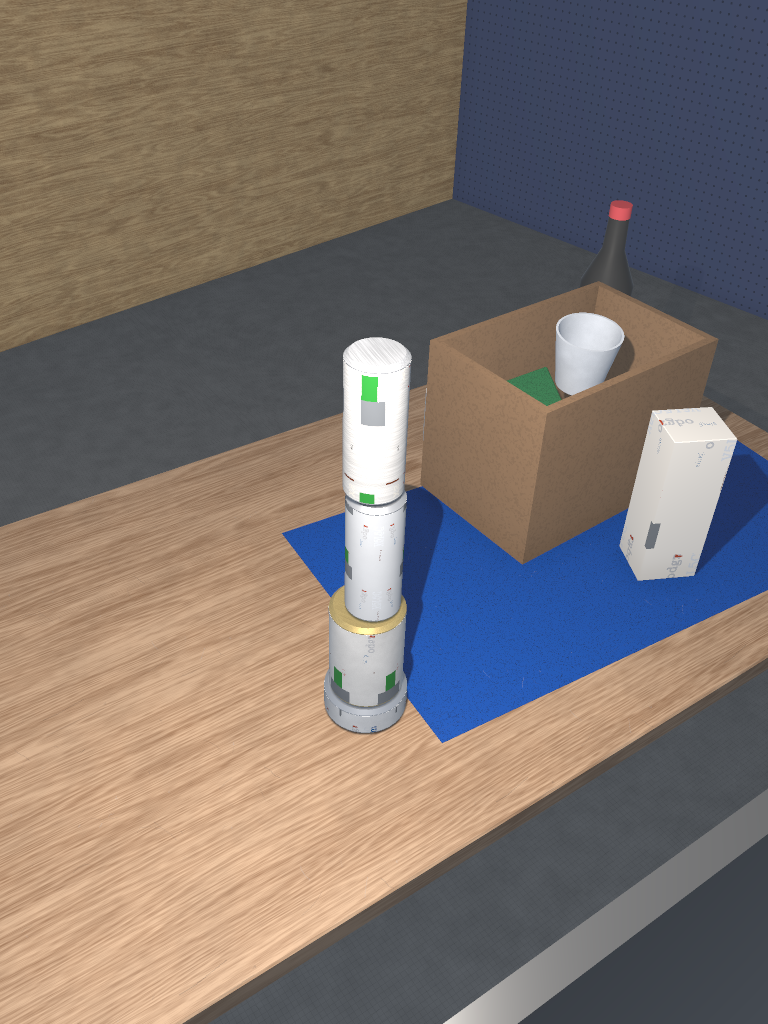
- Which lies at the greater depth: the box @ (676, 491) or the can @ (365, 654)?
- the box
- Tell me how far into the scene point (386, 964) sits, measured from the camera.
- 164.7 centimetres
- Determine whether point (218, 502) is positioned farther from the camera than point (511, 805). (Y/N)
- Y
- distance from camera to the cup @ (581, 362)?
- 116.1 centimetres
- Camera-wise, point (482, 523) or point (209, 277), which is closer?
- point (482, 523)
